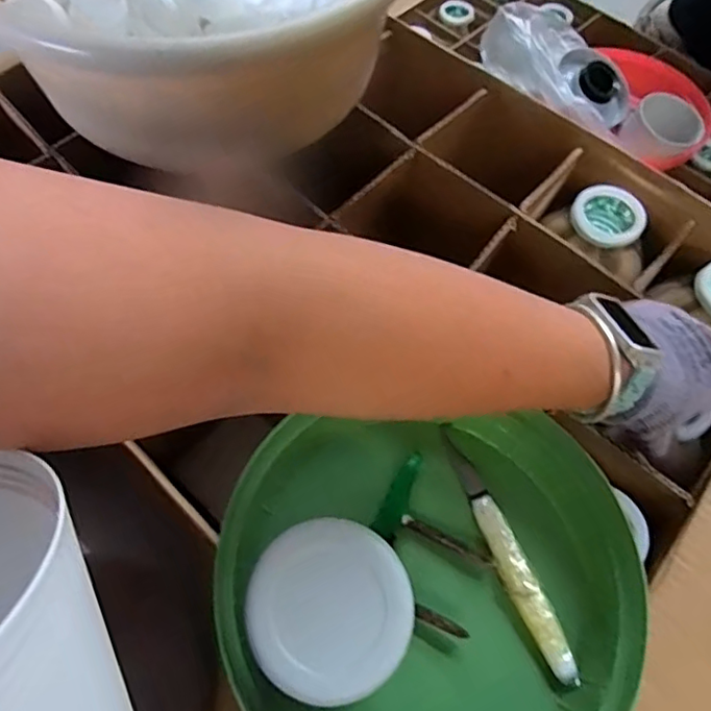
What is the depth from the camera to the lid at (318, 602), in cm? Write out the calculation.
Edge pixels: (329, 518), (329, 708)
Physical size across the view: about 9.5 cm
Size in the image = 708 - 518 = 190 px
Focal length: about 600 px
Depth = focal length * physical size / size in the image = 600 * 9.5 / 190 = 30.0 cm
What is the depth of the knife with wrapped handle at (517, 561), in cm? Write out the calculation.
Edge pixels: (443, 433), (574, 688)
Physical size across the view: about 17.8 cm
Size in the image = sqrt((574 - 443)^2 + (688 - 433)^2) = 287 px
Depth = focal length * physical size / size in the image = 600 * 17.8 / 287 = 37.2 cm
